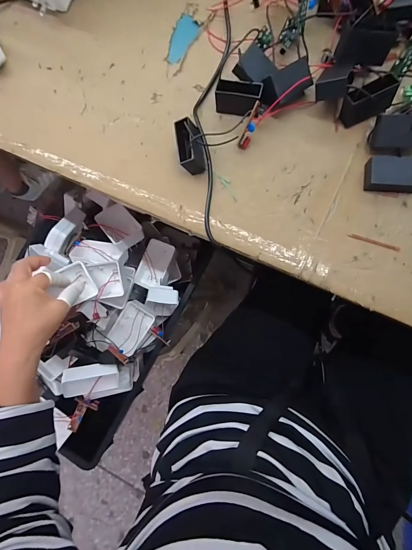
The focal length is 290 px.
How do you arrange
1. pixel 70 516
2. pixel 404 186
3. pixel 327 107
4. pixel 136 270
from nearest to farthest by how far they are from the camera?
pixel 404 186, pixel 327 107, pixel 136 270, pixel 70 516

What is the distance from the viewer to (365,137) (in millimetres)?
298

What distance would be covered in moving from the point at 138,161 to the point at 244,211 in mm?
136

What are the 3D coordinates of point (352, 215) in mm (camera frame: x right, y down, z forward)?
(149, -60, 292)

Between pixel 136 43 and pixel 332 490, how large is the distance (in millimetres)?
577

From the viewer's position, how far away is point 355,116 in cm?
28.9

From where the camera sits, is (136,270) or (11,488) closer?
(11,488)

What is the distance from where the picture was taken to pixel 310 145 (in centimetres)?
30.4

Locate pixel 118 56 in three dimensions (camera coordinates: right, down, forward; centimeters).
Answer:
(-10.7, -26.9, 35.2)

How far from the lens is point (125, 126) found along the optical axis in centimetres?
33.8

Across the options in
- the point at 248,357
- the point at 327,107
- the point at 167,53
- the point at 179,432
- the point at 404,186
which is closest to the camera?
the point at 404,186

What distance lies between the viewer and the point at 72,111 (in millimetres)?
350

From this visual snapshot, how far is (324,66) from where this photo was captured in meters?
0.305

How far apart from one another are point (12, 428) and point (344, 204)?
44.3cm

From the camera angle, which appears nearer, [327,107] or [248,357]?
[327,107]

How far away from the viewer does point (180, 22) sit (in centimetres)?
34.5

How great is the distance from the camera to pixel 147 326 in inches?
20.02

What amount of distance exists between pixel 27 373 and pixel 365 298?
38.0 cm

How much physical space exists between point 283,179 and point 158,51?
0.731 feet

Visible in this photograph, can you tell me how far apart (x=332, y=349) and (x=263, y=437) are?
0.220 meters

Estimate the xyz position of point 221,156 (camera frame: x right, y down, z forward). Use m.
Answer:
(0.017, -0.131, 0.316)

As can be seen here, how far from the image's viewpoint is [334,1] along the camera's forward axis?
0.971 feet
